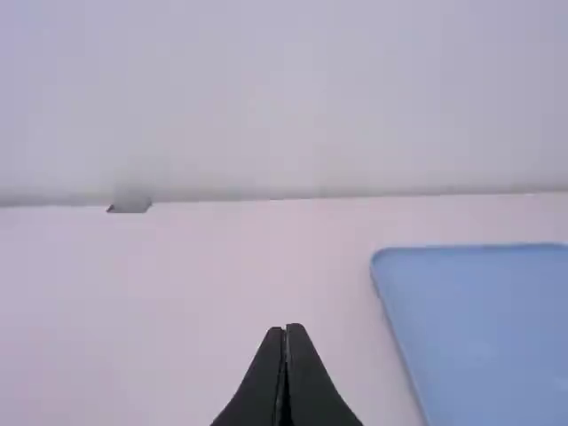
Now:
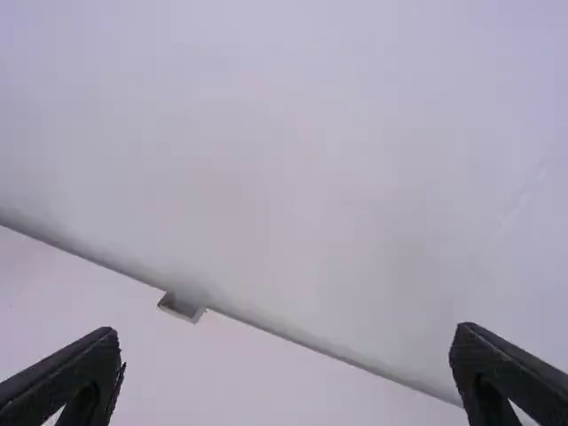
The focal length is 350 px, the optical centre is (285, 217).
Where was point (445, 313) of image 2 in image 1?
[332, 113]
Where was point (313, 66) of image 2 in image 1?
out of view
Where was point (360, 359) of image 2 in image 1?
[293, 195]
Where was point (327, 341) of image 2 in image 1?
[260, 190]
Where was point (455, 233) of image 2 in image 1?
[307, 36]
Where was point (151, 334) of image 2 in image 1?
[106, 224]
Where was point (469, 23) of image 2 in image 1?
out of view
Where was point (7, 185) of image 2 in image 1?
out of view
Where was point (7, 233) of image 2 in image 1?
out of view
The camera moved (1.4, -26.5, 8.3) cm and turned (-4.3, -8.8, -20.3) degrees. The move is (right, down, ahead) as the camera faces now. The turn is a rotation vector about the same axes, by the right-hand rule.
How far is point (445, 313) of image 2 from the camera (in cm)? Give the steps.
Match in image 1: (332, 113)
Lens distortion: small
Without the rotation = (332, 113) rotated by (4.3, 8.8, 20.3) degrees = (430, 114)
Parallax in y = 114 − 313 = -199 px
Pixels from centre = 114 − 217 = -103 px
Depth = (focal length × move down − pixels from centre × move ahead) / parallax = (350 × (-26.5) − (-103) × 8.3) / (-199) = (-9275 − (-854.9)) / (-199) = -8420.1 / (-199) = 42.3 cm
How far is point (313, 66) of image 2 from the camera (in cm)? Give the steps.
Match in image 1: out of view, so can't triangulate
Depth by eye ≈ 32.5 cm
